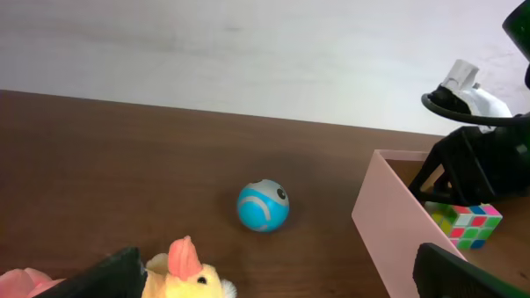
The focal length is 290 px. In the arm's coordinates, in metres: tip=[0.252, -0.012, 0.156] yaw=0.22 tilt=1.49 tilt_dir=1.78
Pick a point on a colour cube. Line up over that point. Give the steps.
Colour cube: at (466, 224)
Spot straight below the gripper: below the picture
Gap right in the picture ~ 0.226 m
Gap up in the picture ~ 0.174 m
Picture right, in the arm's axes = (cos(yaw), sin(yaw)) = (cos(0.22), sin(0.22)) = (0.976, 0.218)
Picture up, in the arm's axes = (-sin(yaw), cos(yaw)) = (-0.218, 0.976)
Move = gap right * picture right + gap up * picture up = 0.226 * (0.976, 0.218) + 0.174 * (-0.218, 0.976) = (0.183, 0.219) m
Target = tip + move = (0.252, -0.012) + (0.183, 0.219) = (0.435, 0.207) m
Distance to move = sqrt(0.183**2 + 0.219**2) = 0.285 m
Lined up before moving (within 0.02 m)? 0.285 >= 0.02, so no
